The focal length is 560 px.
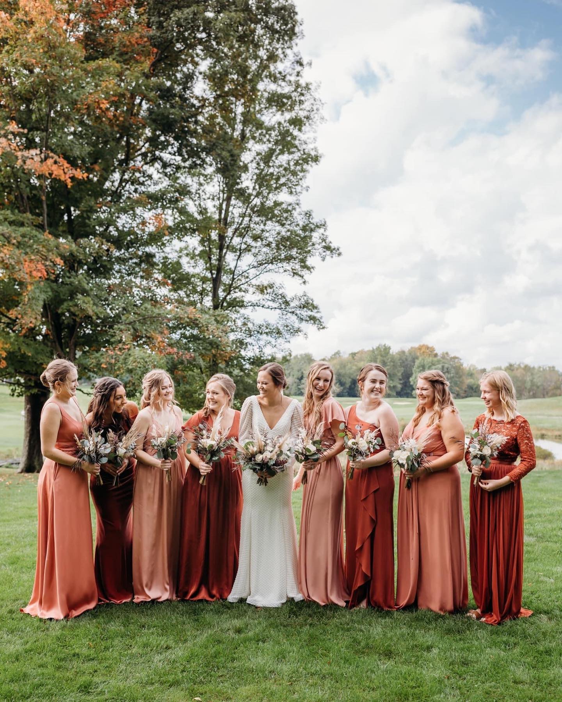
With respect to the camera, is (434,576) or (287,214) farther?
(287,214)

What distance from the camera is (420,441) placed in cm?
582

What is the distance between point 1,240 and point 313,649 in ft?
37.4

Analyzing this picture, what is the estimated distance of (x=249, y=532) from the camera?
624 cm

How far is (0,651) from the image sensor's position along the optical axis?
4941 millimetres

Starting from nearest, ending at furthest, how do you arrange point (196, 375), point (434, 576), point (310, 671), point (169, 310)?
point (310, 671) → point (434, 576) → point (169, 310) → point (196, 375)

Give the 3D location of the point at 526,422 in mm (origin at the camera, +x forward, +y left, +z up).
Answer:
(5637, -2465, -714)

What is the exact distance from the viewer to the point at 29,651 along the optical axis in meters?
4.96

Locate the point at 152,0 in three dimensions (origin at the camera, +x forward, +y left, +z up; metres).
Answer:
(16.03, 3.66, 10.00)

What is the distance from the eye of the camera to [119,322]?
15.3m

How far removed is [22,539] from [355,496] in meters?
5.93

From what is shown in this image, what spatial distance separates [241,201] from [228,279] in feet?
10.2

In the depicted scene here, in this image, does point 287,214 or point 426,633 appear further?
point 287,214

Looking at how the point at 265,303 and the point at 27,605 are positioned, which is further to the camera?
the point at 265,303

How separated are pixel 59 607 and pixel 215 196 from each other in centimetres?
1837

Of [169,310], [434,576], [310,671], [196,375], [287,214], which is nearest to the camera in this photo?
[310,671]

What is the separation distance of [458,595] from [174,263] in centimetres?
1554

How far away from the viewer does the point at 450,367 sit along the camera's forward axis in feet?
124

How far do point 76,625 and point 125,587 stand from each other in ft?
2.81

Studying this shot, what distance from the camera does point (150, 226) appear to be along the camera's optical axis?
16750mm

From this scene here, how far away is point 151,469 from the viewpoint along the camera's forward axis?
638cm

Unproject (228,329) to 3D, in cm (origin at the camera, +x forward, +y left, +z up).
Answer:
(1589, 149, 62)

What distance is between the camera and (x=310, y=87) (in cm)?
2217
